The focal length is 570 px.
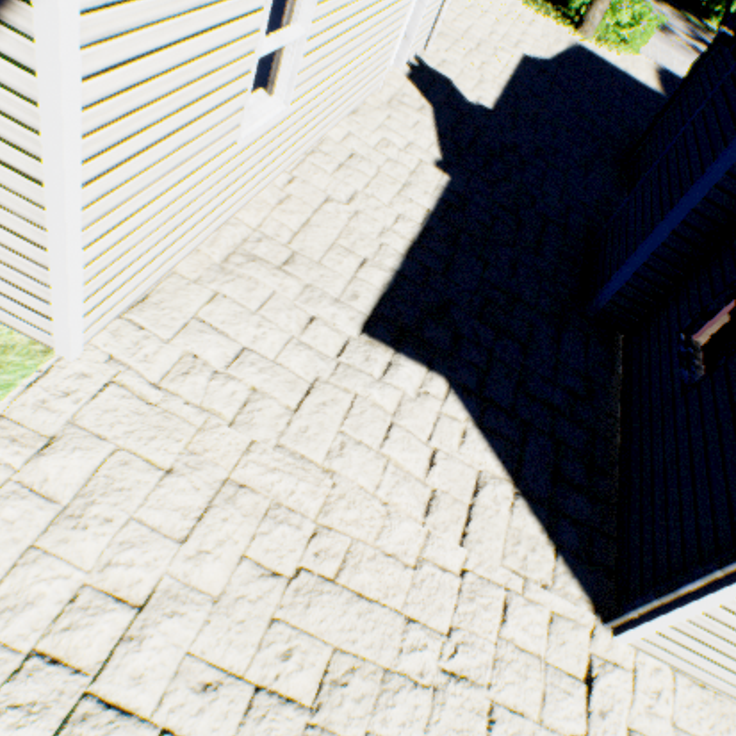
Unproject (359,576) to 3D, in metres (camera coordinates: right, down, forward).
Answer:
(-0.04, 1.51, 4.21)

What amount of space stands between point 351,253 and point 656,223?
3.65 meters

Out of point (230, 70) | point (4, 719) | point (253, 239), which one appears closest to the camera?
point (4, 719)

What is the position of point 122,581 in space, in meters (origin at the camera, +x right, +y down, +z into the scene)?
(-1.49, 1.31, 3.73)

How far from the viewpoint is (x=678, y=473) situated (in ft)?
15.6

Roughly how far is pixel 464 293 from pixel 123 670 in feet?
16.0

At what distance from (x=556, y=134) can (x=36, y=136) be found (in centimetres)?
1010

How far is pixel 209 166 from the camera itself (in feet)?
16.3

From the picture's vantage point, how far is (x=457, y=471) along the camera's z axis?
16.6 feet

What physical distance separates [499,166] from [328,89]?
347 centimetres

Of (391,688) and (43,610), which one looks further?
(391,688)

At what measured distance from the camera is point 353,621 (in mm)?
4006

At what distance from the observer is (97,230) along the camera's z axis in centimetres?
392

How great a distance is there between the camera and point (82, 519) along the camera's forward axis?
3.88m

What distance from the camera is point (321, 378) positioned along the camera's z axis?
5.21 m

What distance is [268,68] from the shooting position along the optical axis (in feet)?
27.4

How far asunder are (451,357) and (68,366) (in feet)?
11.2

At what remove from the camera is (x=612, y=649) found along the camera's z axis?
177 inches

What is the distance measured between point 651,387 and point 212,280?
466cm

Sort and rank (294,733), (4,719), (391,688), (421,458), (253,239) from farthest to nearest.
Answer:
(253,239), (421,458), (391,688), (294,733), (4,719)

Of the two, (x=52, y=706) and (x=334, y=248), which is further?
(x=334, y=248)

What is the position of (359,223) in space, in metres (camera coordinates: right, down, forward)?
(-0.08, -1.73, 6.83)

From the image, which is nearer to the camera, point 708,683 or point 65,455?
point 65,455
